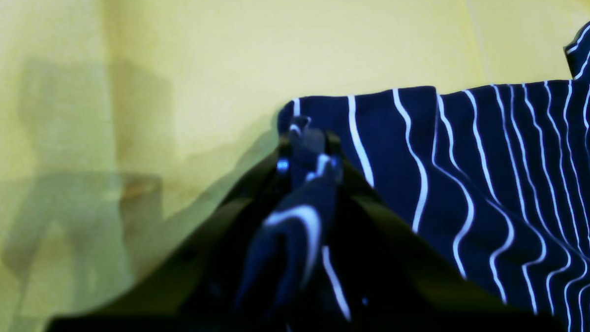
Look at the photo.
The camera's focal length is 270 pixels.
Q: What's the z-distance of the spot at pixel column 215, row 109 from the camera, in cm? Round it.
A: 12
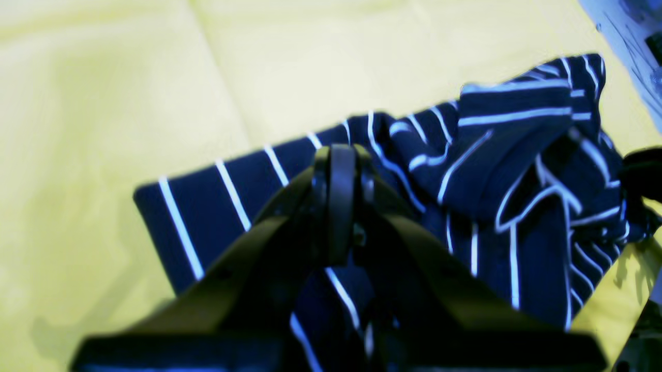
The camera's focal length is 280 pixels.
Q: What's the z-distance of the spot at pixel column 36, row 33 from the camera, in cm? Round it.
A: 14
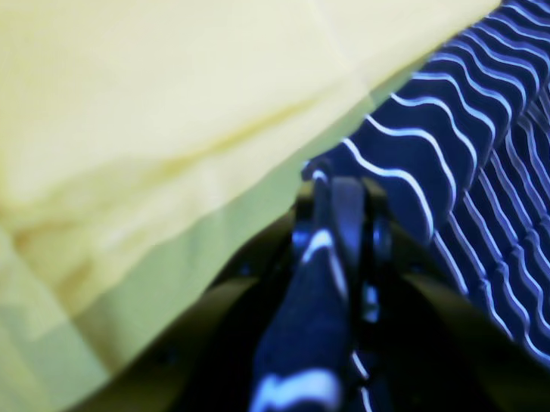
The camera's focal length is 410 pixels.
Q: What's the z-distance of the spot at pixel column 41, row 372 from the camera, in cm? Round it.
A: 19
